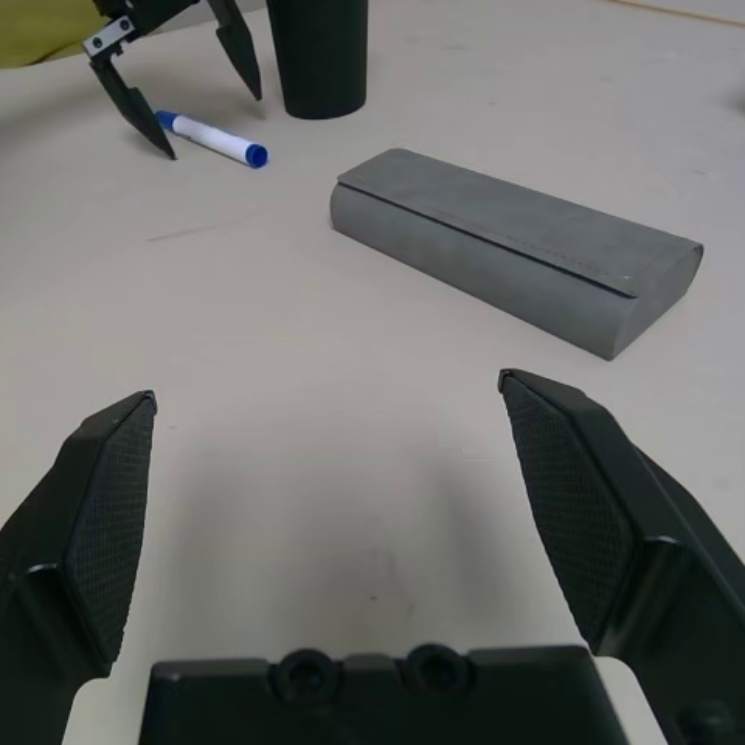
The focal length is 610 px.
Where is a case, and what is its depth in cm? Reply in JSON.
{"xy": [516, 249], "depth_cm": 25.2}
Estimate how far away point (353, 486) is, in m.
0.21
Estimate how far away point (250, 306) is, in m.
0.29
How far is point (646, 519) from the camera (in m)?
0.08
